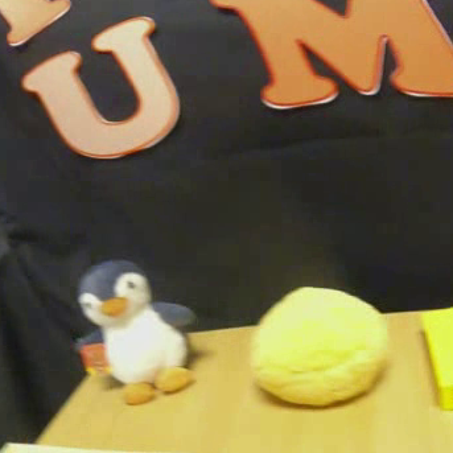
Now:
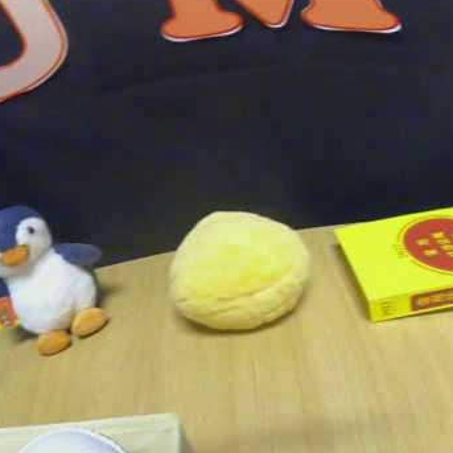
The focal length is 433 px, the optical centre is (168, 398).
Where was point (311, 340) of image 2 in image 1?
[379, 423]
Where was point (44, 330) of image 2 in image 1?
[131, 381]
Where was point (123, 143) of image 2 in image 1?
[232, 212]
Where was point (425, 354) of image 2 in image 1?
out of view
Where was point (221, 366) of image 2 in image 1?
[285, 438]
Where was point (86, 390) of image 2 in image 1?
[155, 441]
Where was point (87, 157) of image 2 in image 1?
[199, 223]
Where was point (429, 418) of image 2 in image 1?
out of view
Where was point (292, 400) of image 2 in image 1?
out of view
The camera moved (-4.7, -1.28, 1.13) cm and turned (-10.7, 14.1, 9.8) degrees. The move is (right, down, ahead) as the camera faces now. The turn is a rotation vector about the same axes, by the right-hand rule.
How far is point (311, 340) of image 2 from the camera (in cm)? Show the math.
Match in image 1: (379, 423)
Lens distortion: too large to triangulate
Estimated depth ≈ 46.1 cm
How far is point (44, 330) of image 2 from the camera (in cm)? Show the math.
Match in image 1: (131, 381)
Lens distortion: too large to triangulate
Estimated depth ≈ 55.0 cm
